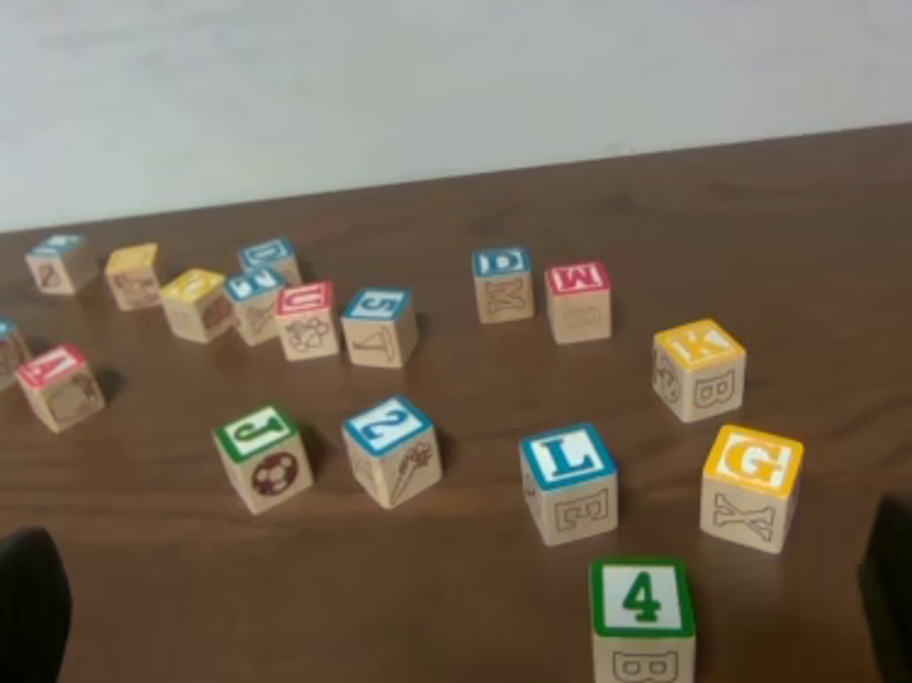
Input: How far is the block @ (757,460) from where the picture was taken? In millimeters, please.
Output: 287 mm, roughly.
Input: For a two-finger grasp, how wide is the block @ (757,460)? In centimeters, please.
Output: About 3.0 cm across.
